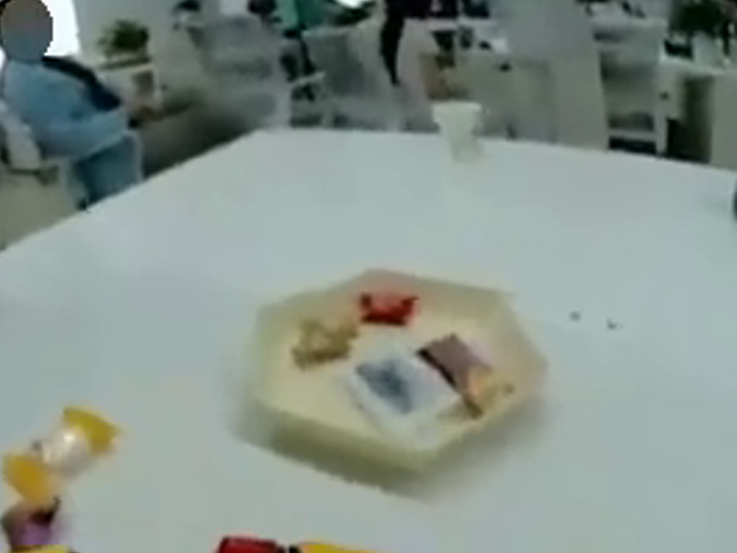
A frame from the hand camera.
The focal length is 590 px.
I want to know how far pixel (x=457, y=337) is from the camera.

I'd say 17.0 in.

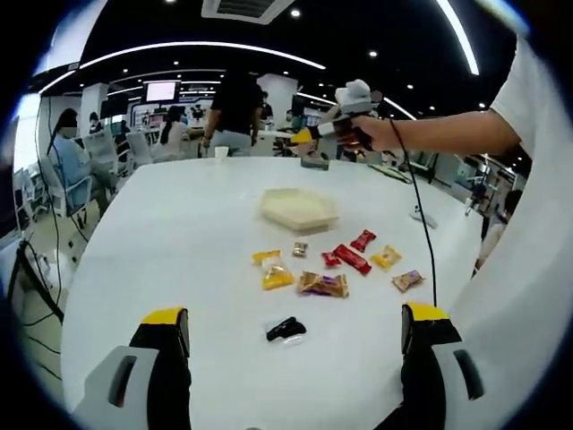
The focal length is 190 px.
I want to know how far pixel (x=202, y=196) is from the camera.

I'd say 20.8 in.

